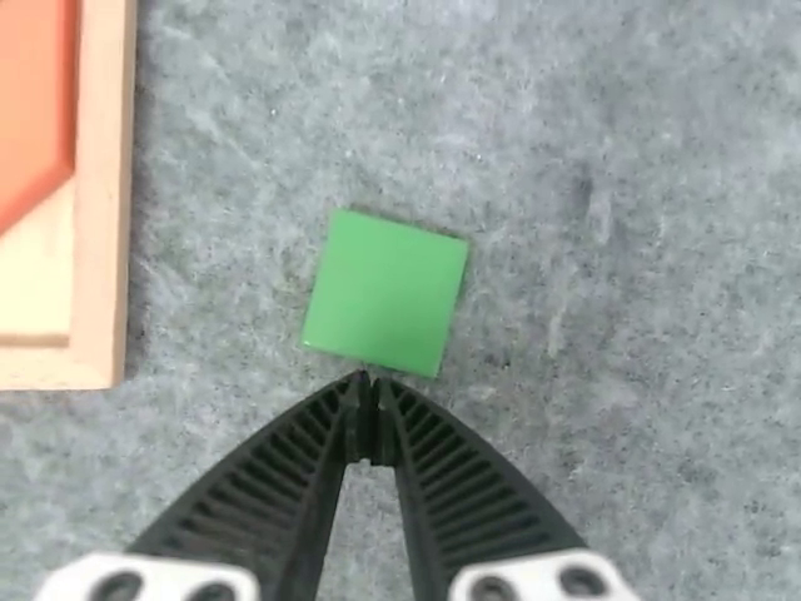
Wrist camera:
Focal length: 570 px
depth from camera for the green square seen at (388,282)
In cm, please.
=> 14.4 cm
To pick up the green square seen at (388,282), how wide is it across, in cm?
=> 3.6 cm
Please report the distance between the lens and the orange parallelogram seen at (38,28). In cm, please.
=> 12.8 cm
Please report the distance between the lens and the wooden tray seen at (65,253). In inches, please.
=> 5.2 in
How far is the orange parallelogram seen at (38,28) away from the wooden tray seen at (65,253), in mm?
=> 51 mm
